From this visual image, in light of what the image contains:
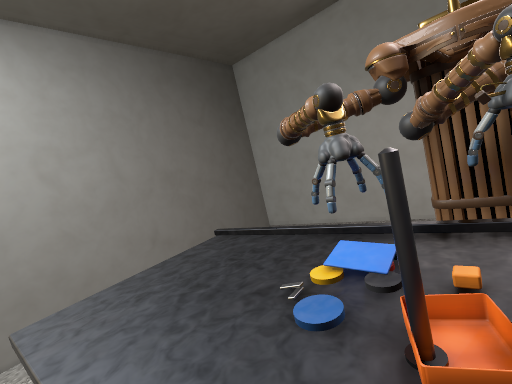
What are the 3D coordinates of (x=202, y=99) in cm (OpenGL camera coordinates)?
(-87.1, 150.6, -431.6)

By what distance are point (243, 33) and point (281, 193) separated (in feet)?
8.699

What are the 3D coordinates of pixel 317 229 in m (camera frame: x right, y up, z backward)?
(0.276, -0.169, -1.191)

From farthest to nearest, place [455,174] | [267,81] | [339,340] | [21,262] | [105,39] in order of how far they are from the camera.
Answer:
[267,81]
[105,39]
[21,262]
[455,174]
[339,340]

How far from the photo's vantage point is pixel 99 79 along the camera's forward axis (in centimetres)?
314.2

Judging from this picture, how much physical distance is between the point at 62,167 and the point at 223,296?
2.789 metres

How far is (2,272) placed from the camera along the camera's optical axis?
92.08 inches

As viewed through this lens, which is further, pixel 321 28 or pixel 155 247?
pixel 321 28

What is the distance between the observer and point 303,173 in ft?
14.899

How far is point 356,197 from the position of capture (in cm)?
406.6

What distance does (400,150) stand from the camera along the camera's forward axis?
11.660ft

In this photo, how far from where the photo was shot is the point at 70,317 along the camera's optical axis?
94.0cm

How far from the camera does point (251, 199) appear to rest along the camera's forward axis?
494.1 cm

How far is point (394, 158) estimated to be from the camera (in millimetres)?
382

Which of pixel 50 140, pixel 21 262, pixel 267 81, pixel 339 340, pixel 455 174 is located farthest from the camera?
pixel 267 81

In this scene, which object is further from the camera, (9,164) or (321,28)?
(321,28)

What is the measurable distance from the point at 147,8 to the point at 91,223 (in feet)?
7.915

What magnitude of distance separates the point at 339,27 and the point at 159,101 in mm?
2709

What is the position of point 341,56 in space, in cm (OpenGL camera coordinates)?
(120.9, 191.5, -374.7)

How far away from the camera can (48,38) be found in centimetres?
280.0

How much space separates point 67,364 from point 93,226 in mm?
2617

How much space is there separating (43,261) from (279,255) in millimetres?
2652
